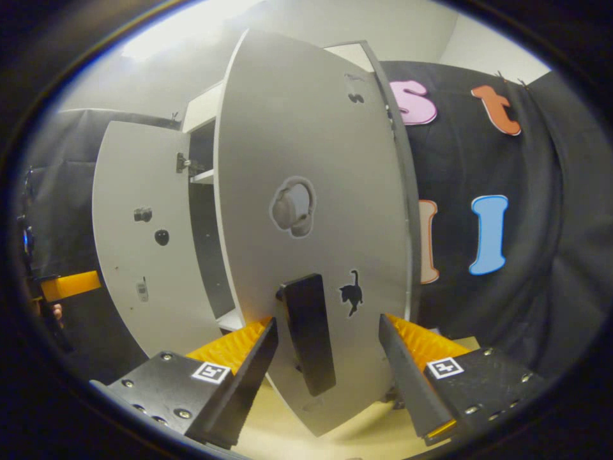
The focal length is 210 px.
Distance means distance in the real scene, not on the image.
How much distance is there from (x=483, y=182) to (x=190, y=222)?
84.2cm

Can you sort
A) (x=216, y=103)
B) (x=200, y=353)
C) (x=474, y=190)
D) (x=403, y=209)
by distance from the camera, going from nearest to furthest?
(x=200, y=353), (x=403, y=209), (x=216, y=103), (x=474, y=190)

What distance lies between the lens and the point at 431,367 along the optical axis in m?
0.057

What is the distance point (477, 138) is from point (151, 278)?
3.214 feet

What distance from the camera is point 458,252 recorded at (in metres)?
0.509

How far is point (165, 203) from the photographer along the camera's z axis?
1.255ft

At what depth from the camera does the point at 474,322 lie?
50.0cm

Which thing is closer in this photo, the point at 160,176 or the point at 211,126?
the point at 160,176

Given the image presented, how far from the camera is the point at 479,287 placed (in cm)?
48.6

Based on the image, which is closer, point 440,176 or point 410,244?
point 410,244

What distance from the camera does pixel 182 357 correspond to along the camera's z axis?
68 millimetres

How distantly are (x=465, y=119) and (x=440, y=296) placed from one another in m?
0.690

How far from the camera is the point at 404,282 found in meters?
0.277

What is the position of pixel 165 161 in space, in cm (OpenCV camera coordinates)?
(-33.4, -18.0, 37.3)

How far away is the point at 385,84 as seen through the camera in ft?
0.819

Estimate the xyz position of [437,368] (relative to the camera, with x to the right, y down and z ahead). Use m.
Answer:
(0.054, 0.067, 0.055)

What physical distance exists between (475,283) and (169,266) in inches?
34.92
